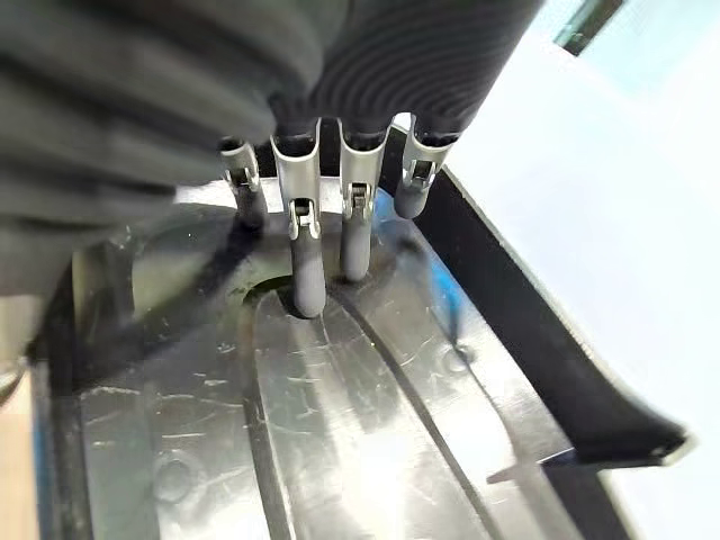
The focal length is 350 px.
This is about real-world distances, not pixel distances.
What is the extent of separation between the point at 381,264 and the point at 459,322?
0.124 feet

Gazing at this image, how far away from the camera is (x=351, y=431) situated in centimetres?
10.3

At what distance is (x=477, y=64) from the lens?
0.067 m

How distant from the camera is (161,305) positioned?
4.30 inches

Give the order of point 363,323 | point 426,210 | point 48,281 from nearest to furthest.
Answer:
1. point 48,281
2. point 363,323
3. point 426,210

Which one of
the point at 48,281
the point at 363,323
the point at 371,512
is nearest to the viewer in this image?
the point at 48,281

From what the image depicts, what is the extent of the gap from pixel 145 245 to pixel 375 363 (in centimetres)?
8.6

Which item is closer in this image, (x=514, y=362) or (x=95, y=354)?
(x=95, y=354)

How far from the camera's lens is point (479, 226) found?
138mm

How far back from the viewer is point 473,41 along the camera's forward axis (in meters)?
0.062

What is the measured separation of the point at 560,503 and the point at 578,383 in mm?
37

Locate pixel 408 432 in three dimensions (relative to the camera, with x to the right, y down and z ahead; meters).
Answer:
(0.020, 0.044, 0.107)

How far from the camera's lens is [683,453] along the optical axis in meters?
0.093

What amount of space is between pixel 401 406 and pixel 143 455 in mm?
71

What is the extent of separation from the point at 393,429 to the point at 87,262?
106mm

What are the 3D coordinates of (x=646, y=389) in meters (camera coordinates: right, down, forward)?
(0.147, 0.050, 0.170)

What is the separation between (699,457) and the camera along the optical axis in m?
0.152

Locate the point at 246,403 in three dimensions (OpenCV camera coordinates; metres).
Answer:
(-0.027, 0.033, 0.099)

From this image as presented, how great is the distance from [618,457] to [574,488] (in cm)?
1.6

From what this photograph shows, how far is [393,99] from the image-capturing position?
0.243ft

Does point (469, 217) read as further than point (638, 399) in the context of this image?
Yes

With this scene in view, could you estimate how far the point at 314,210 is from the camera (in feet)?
0.360

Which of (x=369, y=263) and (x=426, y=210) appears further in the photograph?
(x=426, y=210)
